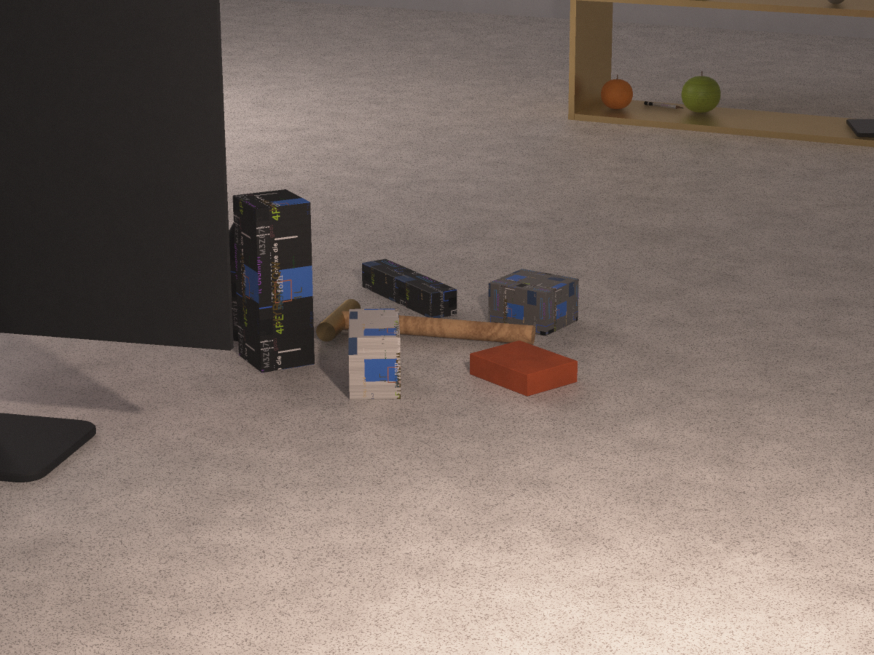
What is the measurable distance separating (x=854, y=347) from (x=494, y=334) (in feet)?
1.53

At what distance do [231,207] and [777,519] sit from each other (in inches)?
59.06

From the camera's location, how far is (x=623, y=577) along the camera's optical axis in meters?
1.68

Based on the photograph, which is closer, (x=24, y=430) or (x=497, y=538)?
(x=497, y=538)

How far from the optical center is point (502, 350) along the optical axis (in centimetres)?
223.6

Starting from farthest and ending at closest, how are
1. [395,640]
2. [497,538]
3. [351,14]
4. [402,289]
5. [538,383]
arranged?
[351,14] → [402,289] → [538,383] → [497,538] → [395,640]

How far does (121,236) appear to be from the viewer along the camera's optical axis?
74.04 inches

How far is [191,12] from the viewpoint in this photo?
5.870 feet

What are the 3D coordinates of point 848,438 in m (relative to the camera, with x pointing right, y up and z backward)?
(0.461, -0.124, -2.020)

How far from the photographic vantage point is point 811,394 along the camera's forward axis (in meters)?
2.16

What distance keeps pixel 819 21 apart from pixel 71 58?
345.4 centimetres

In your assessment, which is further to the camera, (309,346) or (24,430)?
(309,346)

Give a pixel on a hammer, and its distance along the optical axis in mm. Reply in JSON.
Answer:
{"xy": [432, 327], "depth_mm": 2365}

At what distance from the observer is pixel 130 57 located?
1819mm

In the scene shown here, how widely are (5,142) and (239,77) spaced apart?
8.132 ft

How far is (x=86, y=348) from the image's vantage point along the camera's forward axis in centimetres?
233.9

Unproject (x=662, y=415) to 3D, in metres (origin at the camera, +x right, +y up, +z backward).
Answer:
(0.261, -0.102, -2.092)

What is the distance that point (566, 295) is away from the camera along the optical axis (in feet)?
7.90
